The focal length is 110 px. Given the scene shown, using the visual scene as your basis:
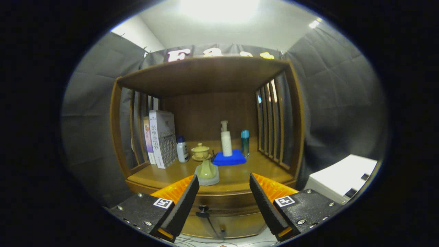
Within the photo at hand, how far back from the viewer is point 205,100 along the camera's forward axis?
0.567 meters

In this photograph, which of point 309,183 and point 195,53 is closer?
point 309,183

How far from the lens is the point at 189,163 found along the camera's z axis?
442mm

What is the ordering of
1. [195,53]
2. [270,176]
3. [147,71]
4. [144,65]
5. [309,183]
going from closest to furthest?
1. [147,71]
2. [270,176]
3. [309,183]
4. [144,65]
5. [195,53]

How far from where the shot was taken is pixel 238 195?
0.228 meters

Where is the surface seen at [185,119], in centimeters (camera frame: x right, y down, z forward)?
(-19.6, -5.1, 57.0)

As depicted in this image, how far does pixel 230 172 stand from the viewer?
348 mm

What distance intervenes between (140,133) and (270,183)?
1.565ft

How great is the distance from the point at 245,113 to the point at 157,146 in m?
0.443

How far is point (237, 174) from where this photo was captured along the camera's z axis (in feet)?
1.100

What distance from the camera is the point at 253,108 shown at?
57.0 cm

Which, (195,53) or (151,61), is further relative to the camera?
(195,53)

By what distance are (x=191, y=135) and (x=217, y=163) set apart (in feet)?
0.793

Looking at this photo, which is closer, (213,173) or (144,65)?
(213,173)

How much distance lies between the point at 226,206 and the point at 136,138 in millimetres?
414

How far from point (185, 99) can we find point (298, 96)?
52.3 centimetres

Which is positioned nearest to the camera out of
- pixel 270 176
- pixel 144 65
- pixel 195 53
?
pixel 270 176

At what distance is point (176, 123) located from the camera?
0.570 m

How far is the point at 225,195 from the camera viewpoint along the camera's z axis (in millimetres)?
228

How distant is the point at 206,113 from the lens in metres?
0.570

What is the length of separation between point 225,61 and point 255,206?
0.454 meters

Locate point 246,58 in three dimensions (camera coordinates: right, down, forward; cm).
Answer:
(5.6, -19.6, 22.0)

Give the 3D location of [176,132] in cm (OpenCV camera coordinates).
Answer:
(-25.2, 2.4, 57.1)
